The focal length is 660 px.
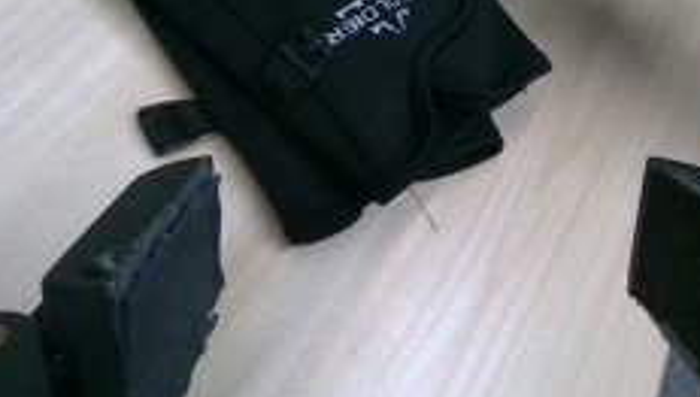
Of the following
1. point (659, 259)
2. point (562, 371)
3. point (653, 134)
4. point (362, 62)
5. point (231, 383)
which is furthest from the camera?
point (653, 134)

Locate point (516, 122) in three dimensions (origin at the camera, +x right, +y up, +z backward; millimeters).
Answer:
(60, 27, -233)

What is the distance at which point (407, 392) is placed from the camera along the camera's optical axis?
17.7 cm

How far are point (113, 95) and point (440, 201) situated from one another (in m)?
0.100

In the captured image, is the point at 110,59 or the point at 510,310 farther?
the point at 510,310

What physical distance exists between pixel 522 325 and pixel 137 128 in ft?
0.410

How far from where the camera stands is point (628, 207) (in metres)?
0.240

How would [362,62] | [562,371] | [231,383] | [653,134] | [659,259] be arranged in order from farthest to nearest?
1. [653,134]
2. [562,371]
3. [362,62]
4. [231,383]
5. [659,259]

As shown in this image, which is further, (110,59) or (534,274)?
(534,274)

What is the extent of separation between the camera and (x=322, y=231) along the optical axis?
0.180 meters

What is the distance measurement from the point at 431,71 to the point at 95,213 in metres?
0.098

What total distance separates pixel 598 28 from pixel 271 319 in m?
0.196

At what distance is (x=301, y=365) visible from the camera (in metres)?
0.168

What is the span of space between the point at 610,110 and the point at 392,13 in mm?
117

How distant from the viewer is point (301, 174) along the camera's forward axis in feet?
0.581

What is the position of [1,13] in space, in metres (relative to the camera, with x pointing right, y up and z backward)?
(-0.090, 0.048, -0.171)

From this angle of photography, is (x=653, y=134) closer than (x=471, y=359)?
No

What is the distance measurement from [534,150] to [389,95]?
76 mm

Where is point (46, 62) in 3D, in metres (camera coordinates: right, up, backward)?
(-0.078, 0.035, -0.171)

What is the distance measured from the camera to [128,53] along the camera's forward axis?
18.1cm

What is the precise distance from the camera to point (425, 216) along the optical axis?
0.658 ft

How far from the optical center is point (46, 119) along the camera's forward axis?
165 mm

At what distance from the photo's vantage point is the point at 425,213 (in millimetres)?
201
